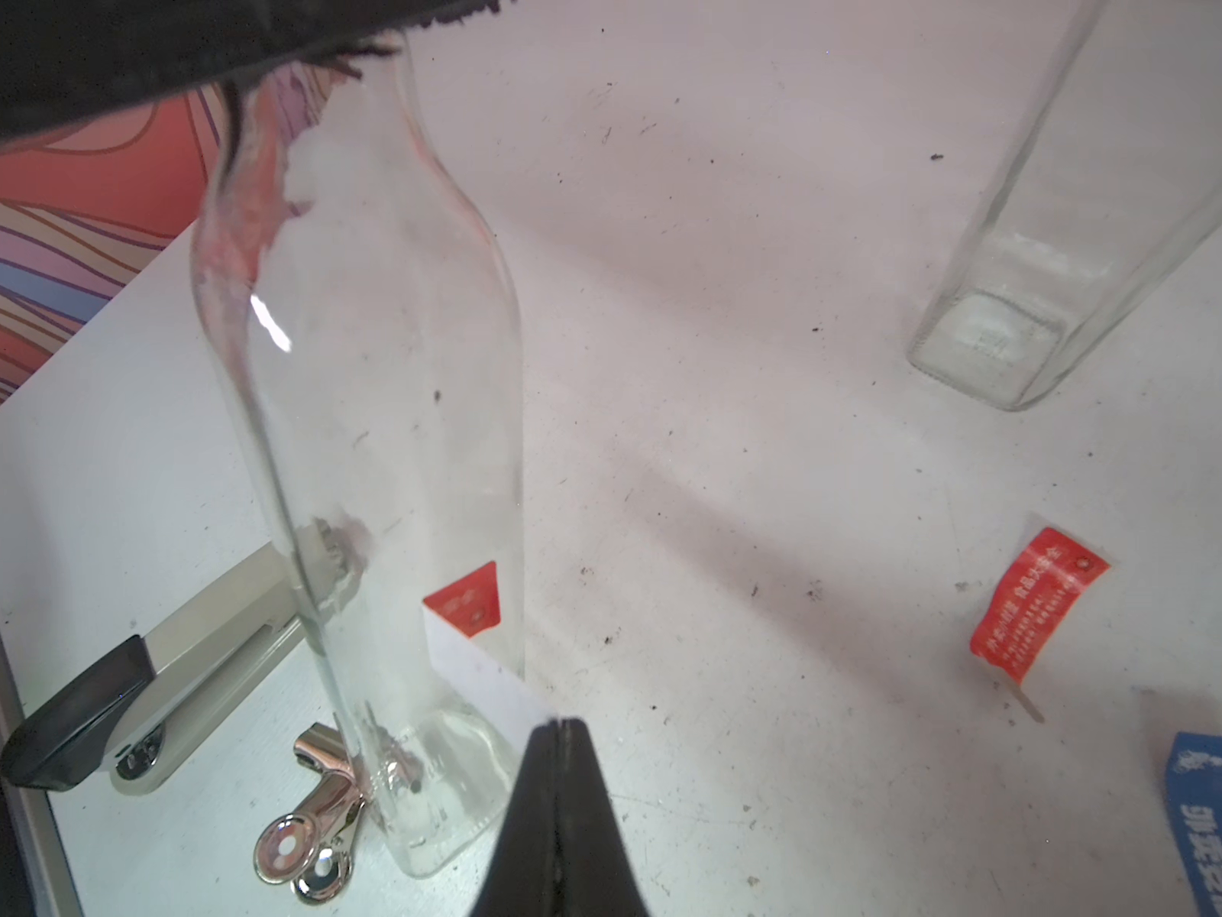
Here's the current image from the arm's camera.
real length of the loose red label?

~5.5 cm.

What depth does the camera see the loose red label at?

~19.1 cm.

